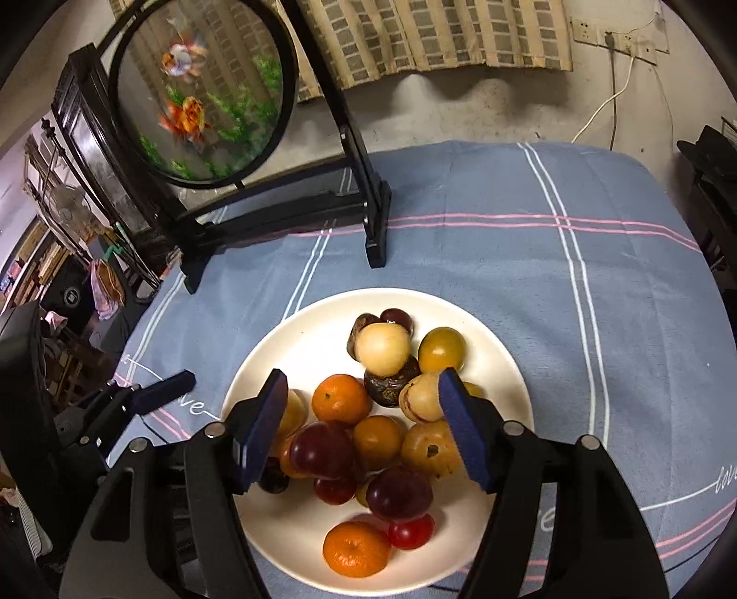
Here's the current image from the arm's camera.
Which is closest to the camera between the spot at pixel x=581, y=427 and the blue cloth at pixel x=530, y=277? the spot at pixel x=581, y=427
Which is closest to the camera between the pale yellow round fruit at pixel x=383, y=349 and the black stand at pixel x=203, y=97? the pale yellow round fruit
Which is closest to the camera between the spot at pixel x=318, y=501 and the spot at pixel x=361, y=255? the spot at pixel x=318, y=501
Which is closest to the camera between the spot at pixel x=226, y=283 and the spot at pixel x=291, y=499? the spot at pixel x=291, y=499
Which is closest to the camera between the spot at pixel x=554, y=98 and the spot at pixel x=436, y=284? the spot at pixel x=436, y=284
